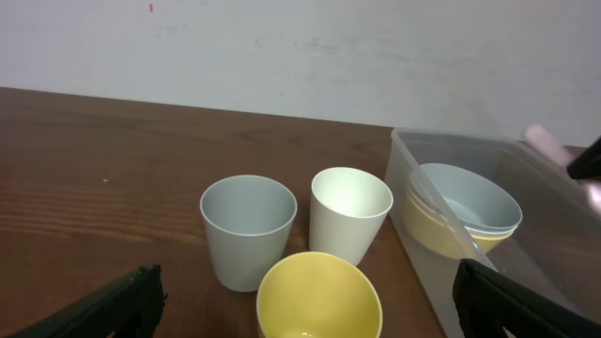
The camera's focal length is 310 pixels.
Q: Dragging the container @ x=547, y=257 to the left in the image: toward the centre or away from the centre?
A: toward the centre
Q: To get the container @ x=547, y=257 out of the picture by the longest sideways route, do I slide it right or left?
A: left
